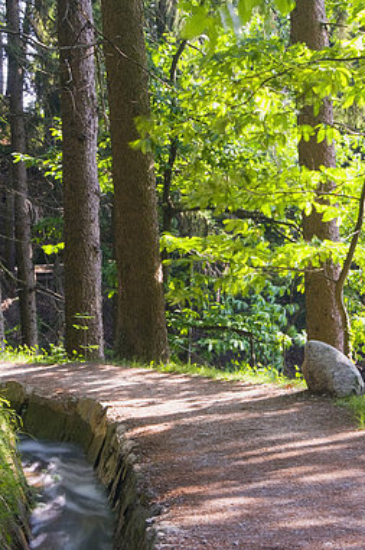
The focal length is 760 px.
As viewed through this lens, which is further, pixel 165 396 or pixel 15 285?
pixel 15 285

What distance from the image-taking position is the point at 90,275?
13331mm

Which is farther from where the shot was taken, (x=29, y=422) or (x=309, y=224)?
(x=309, y=224)

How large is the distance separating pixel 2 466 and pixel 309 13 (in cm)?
926

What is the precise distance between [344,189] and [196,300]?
18.4 ft

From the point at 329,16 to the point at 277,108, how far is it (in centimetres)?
870

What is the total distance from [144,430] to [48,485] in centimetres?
111

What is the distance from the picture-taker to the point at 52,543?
5.84 meters

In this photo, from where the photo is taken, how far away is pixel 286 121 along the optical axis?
8335 mm

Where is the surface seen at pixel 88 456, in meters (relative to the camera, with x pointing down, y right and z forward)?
(1.95, -1.01, 8.08)

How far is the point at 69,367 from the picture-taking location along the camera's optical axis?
12.1 meters

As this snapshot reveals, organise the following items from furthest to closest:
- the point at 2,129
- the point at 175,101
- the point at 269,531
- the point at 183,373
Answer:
the point at 2,129, the point at 175,101, the point at 183,373, the point at 269,531

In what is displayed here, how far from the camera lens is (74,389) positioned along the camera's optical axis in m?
9.52

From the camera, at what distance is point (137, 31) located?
487 inches

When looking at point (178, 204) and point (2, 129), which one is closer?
point (178, 204)

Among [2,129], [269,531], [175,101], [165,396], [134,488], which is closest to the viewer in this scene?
[269,531]

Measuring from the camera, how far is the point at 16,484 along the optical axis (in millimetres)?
5891

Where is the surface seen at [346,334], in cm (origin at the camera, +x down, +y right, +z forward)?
(79, 220, 1012)

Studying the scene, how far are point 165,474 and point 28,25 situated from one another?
58.2 feet

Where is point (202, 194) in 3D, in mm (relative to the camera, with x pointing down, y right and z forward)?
(-898, 225, 8533)

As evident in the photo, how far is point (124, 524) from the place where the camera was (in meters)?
5.59

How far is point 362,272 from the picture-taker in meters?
15.2

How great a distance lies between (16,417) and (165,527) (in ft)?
14.7
